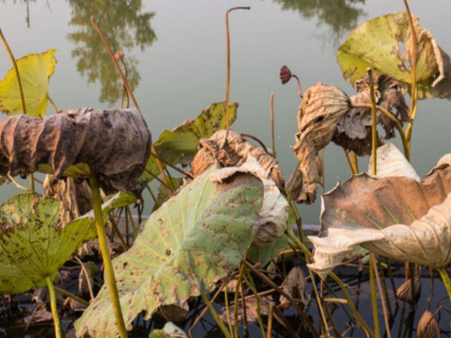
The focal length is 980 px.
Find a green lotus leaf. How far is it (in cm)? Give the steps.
Position in the image: (180, 251)
Opposite edges: (78, 335), (258, 180)
Span in pixels = √((258 − 78)² + (335 − 180)²) = 238 px
Real span ≈ 39.9 cm
Distance from the camera = focal length × real span ÷ span in pixels = 980 × 39.9 ÷ 238 = 164.3 cm
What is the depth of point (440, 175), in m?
1.61
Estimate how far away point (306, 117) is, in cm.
196.6
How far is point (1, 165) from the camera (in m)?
1.54
